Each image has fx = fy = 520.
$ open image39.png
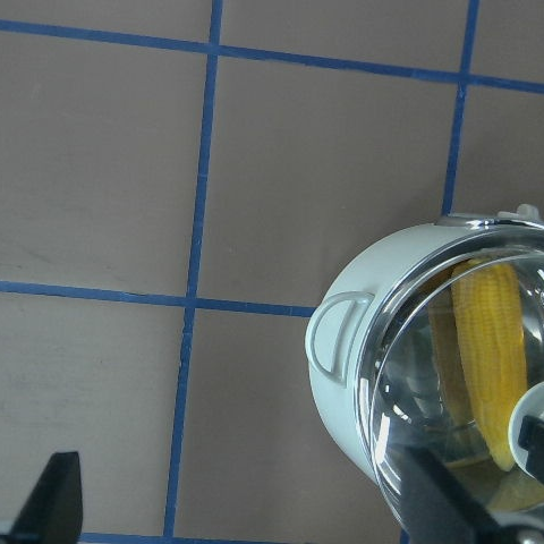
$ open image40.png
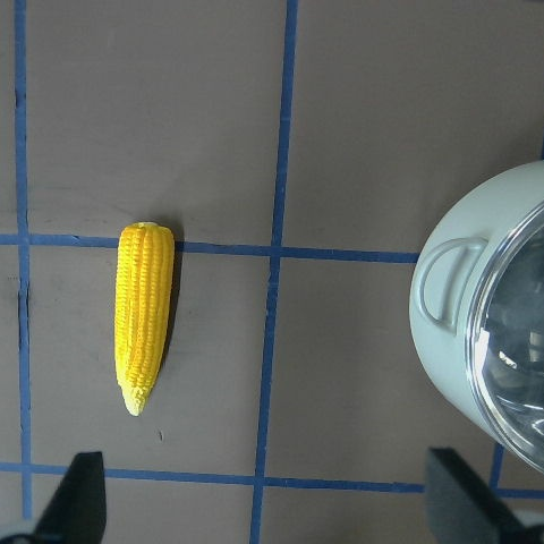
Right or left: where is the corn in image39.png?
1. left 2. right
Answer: 2
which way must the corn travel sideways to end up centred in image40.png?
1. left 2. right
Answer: 2
